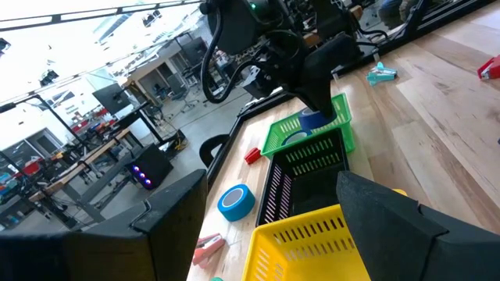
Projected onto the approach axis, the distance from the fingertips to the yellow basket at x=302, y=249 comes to 119mm.
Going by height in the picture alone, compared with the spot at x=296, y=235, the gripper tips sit higher.
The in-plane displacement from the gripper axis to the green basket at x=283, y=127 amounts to 51mm right and 87mm down.
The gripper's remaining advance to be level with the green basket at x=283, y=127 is 384mm.
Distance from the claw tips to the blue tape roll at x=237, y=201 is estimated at 309mm.
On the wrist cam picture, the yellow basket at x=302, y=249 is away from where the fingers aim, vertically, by 145mm down.
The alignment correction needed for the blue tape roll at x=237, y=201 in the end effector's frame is 35mm left and 173mm down.
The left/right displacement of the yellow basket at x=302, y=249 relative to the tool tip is 44mm right.
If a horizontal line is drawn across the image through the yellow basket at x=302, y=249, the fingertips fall above it.
